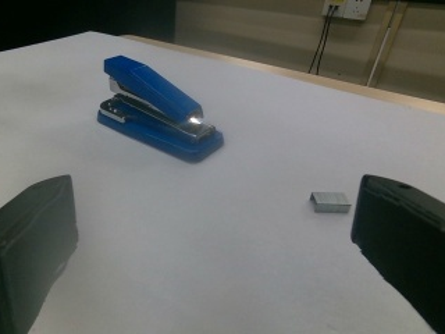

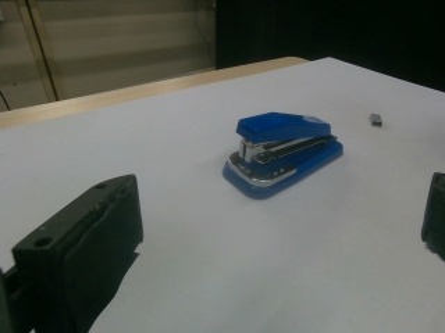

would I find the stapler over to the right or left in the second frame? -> right
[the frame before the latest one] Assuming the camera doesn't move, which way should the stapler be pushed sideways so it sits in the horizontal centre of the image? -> right
